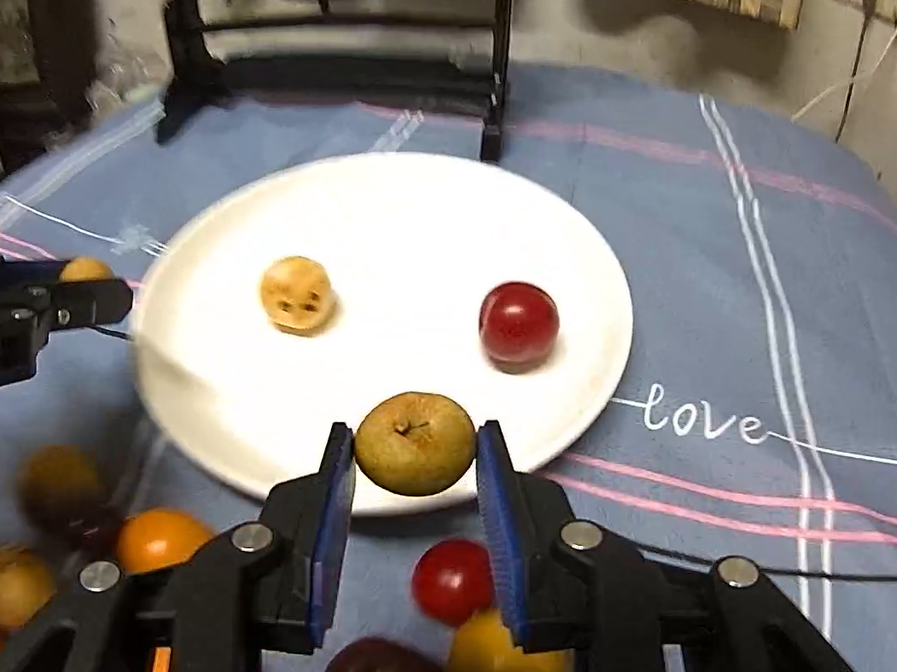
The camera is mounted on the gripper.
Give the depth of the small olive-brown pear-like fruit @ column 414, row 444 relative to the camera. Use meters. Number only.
0.110
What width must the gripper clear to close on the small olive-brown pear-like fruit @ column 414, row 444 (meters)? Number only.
0.027
